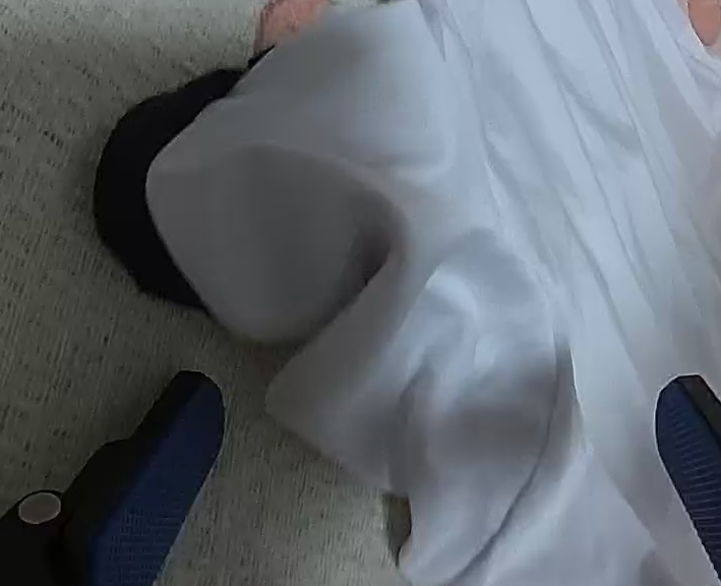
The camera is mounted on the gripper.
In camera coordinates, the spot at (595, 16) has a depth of 28.7 centimetres.
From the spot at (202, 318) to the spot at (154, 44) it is 5.8 centimetres.
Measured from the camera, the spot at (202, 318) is 12.0 centimetres away.
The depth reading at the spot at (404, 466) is 12.5 centimetres.
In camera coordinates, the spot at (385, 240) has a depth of 10.4 centimetres.
